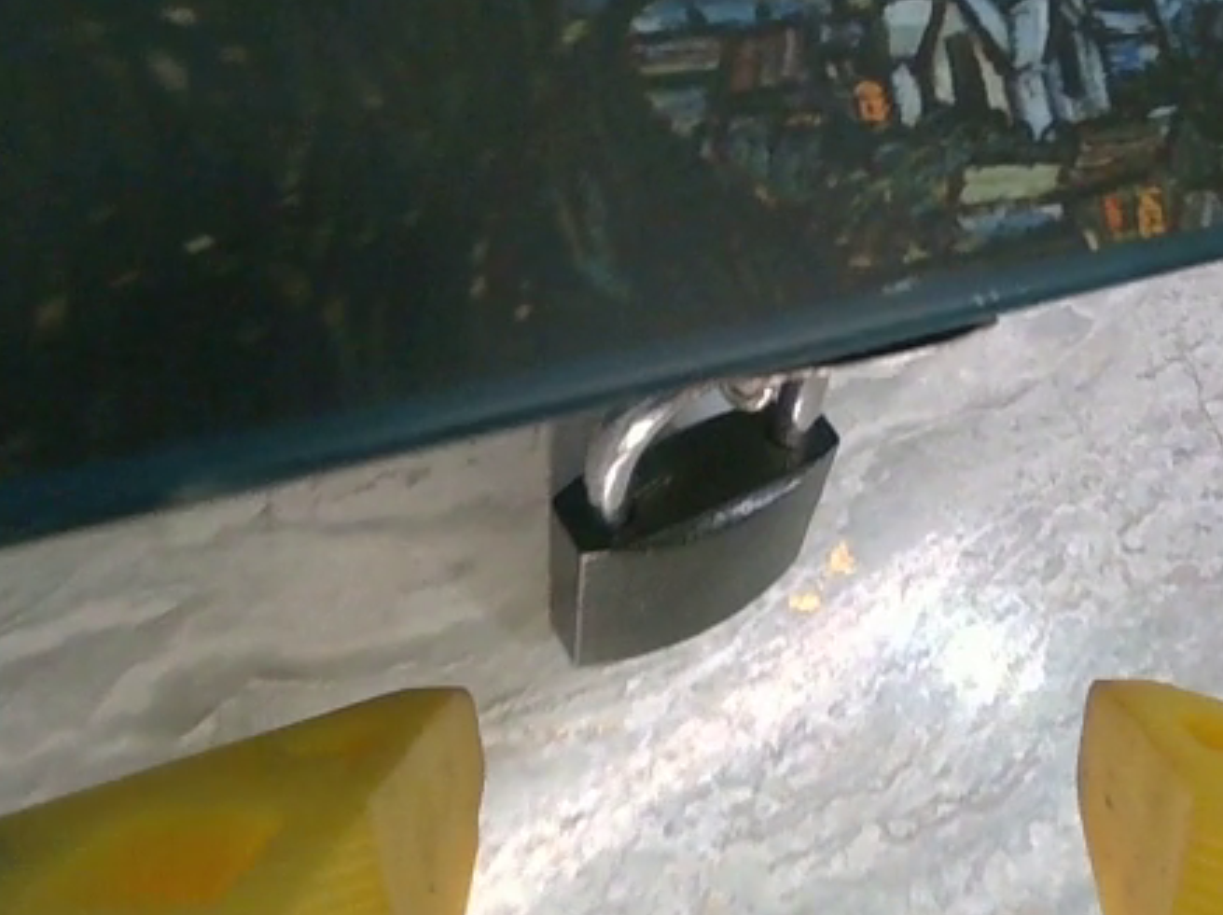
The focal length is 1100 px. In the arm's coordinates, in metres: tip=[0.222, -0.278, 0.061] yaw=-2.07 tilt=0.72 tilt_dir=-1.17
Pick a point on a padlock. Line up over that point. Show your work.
Padlock: pixel (695, 533)
Spot straight below the gripper: (613, 662)
Offset right in the picture ≈ 0.004 m
Offset up in the picture ≈ 0.016 m
Picture right, in the arm's axes = (cos(yaw), sin(yaw)) = (cos(-2.07), sin(-2.07)) = (-0.479, -0.878)
Picture up, in the arm's axes = (-sin(yaw), cos(yaw)) = (0.878, -0.479)
Move = offset right * picture right + offset up * picture up = 0.004 * (-0.479, -0.878) + 0.016 * (0.878, -0.479) = (0.012, -0.011) m
New position = tip + move = (0.222, -0.278) + (0.012, -0.011) = (0.234, -0.289) m
Length of the move = sqrt(0.012^2 + (-0.011)^2) = 0.016 m
Lined up before moving (within 0.02 m)? 0.016 < 0.02, so yes
